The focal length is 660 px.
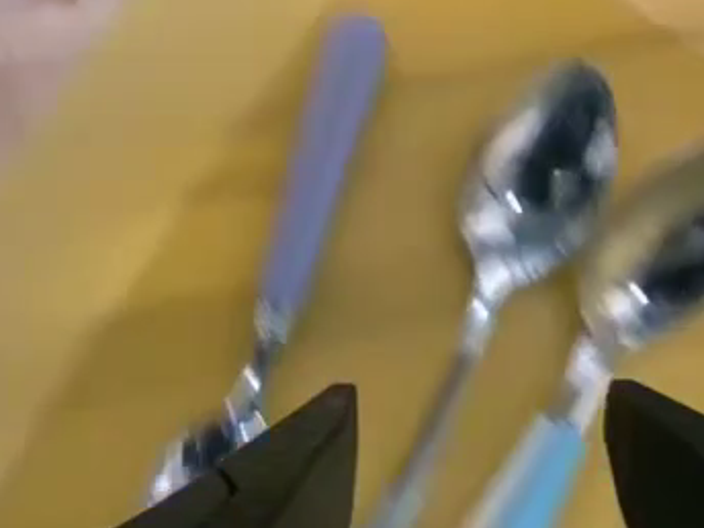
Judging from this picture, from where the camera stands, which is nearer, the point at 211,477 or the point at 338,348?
the point at 211,477

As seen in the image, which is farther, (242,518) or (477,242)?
(477,242)

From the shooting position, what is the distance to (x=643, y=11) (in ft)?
0.63

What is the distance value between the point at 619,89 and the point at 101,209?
5.94 inches

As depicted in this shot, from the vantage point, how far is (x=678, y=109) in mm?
188

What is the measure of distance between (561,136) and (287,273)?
0.264 ft

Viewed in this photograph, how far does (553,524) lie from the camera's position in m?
0.18

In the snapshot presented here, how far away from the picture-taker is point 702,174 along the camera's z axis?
16.4 cm

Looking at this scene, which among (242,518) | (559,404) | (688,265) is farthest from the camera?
(559,404)

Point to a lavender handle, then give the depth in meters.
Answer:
[299, 187], 0.181 meters

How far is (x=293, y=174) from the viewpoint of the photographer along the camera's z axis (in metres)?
0.18

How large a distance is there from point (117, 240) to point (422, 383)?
0.09m

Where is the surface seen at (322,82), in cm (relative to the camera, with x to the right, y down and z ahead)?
(-0.7, -4.9, 18.3)

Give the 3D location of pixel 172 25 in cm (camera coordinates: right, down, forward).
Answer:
(-4.9, -6.7, 19.5)

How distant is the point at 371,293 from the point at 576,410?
0.07 metres

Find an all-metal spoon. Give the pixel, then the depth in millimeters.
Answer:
[531, 154], 169 millimeters

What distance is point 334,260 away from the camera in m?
0.19

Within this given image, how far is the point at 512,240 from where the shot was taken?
175mm

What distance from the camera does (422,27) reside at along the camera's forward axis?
0.630 feet
